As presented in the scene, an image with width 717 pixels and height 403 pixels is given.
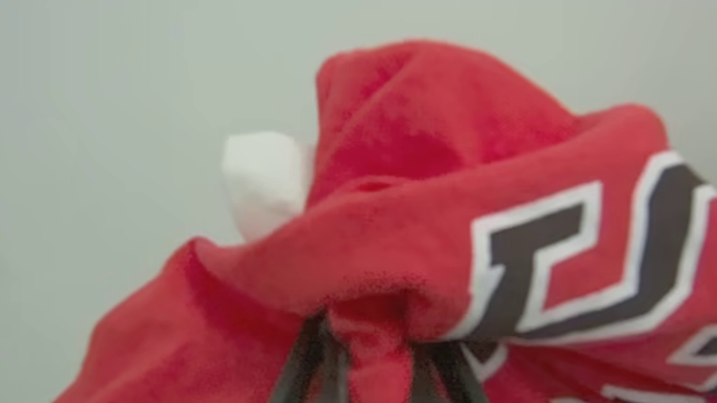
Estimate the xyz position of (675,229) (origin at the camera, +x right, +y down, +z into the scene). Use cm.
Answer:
(4.7, 0.4, 9.7)

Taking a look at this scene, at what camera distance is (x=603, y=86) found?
86.8 cm

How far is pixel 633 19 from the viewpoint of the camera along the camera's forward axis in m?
0.852

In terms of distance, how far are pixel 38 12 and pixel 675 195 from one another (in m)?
0.548

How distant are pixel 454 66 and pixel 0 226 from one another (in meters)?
0.562

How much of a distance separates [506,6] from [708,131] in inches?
18.41

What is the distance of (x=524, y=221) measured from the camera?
0.307ft

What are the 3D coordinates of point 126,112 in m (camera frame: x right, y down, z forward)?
(-0.203, -0.077, 0.590)

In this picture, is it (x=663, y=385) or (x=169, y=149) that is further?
(x=169, y=149)

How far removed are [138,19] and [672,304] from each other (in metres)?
0.553

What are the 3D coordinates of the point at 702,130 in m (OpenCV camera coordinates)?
(0.518, -0.107, 1.005)

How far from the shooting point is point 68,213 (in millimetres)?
594

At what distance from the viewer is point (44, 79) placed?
551 millimetres

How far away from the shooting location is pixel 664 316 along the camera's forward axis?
0.098 meters

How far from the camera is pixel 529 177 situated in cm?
9.5

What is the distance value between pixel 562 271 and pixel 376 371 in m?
0.030

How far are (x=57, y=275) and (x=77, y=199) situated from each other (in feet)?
0.249

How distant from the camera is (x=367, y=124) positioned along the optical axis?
0.112 m

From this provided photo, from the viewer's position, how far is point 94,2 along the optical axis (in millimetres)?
551
